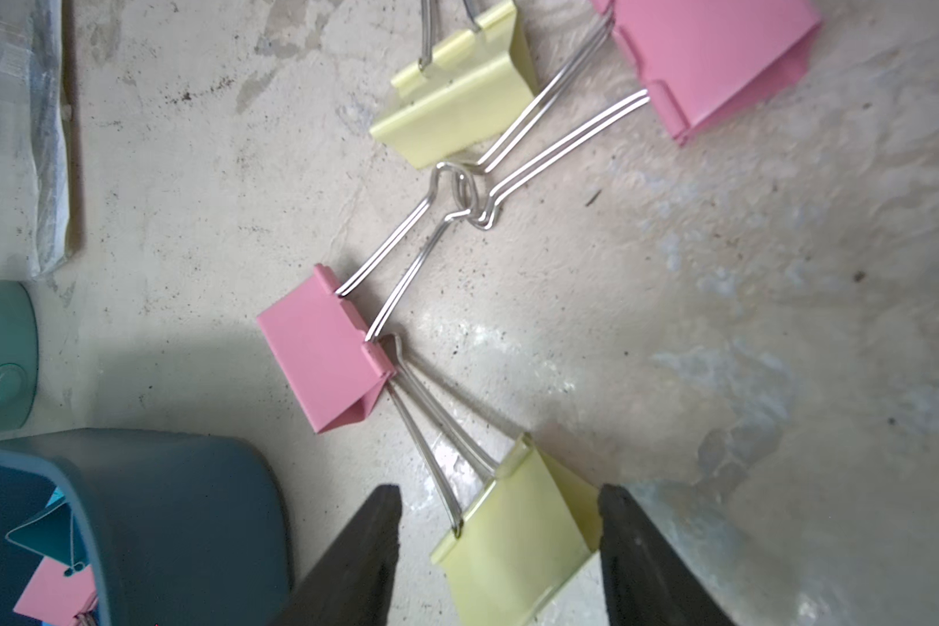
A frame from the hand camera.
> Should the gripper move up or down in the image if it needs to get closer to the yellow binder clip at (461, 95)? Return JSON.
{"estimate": "up"}
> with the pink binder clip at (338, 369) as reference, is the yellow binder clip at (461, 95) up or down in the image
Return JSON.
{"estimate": "up"}
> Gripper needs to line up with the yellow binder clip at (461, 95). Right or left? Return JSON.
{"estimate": "left"}
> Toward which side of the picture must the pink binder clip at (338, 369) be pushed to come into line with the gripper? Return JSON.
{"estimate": "right"}
